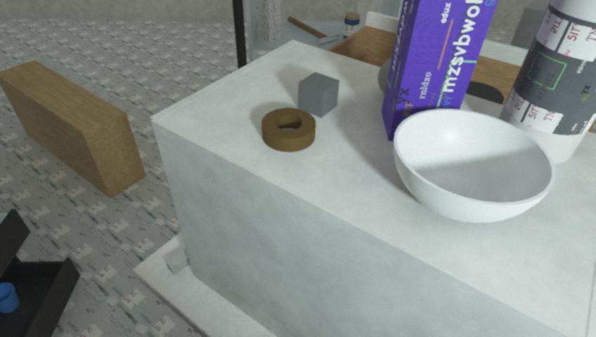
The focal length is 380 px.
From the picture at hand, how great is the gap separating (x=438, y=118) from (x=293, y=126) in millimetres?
167

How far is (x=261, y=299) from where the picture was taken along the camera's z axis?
577mm

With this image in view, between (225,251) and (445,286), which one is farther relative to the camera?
(225,251)

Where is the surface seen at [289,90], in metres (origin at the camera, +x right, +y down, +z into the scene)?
(-0.012, -0.111, 0.542)

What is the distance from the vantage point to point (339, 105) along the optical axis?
1.686 ft

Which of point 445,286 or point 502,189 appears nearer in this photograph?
point 445,286

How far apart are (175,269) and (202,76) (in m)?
2.21

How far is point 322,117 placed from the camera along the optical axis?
491mm

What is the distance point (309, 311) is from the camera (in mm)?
504

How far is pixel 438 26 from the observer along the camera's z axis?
1.196ft

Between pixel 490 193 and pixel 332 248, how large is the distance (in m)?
0.17

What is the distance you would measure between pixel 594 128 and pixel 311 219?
265.0 centimetres

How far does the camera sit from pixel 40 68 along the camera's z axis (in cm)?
193.0

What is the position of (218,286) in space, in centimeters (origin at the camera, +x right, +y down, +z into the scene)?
(-13.7, 20.2, 65.4)

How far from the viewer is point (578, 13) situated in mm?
341

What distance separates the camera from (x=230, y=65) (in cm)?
283.8

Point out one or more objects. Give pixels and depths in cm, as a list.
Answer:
- block [178, 262]: 69.8 cm
- bowl [471, 165]: 41.1 cm

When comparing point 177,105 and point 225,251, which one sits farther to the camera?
point 225,251
